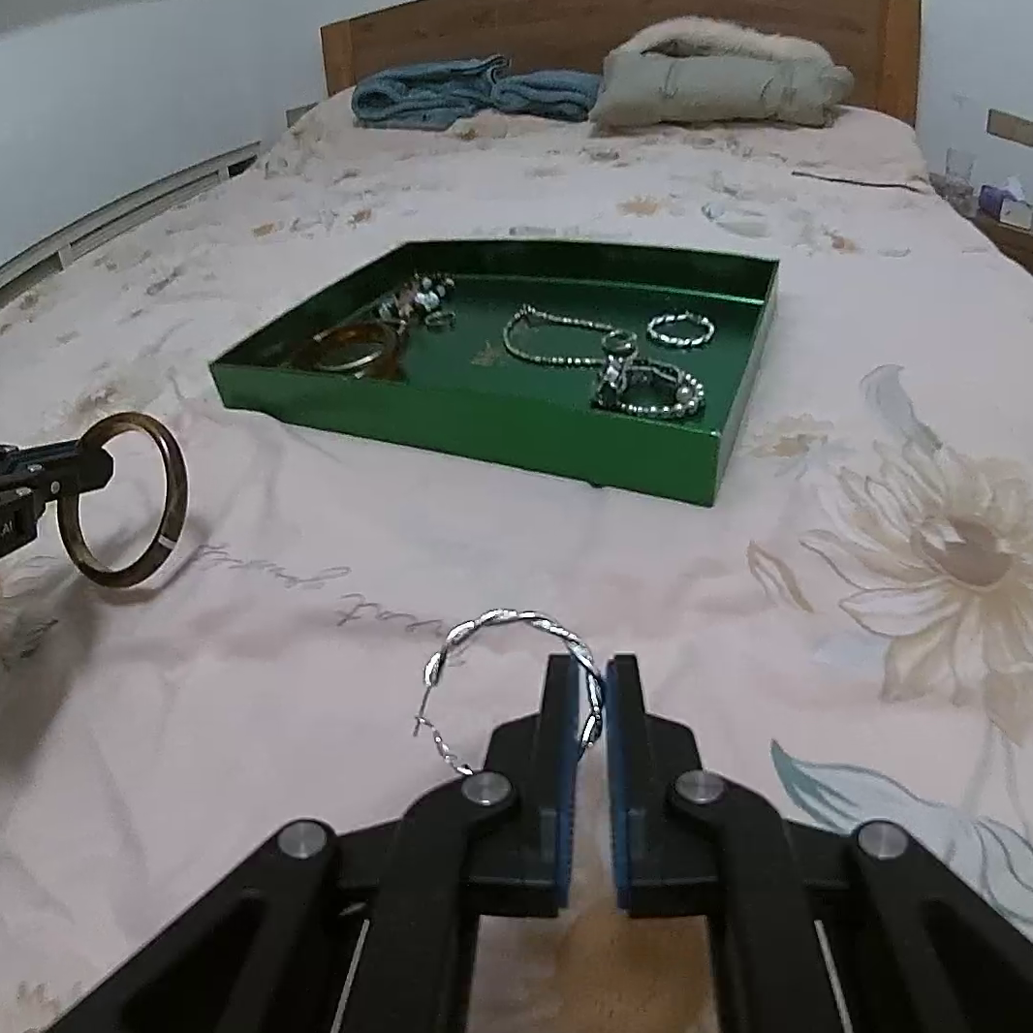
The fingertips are 3.7 cm off the bed.
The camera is 15.1 cm above the bed.
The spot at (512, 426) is 1.7 cm above the bed.
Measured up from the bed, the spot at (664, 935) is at 0.0 cm.
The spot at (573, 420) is 2.5 cm above the bed.
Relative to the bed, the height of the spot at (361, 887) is 7.9 cm.
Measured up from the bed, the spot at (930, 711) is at 0.0 cm.
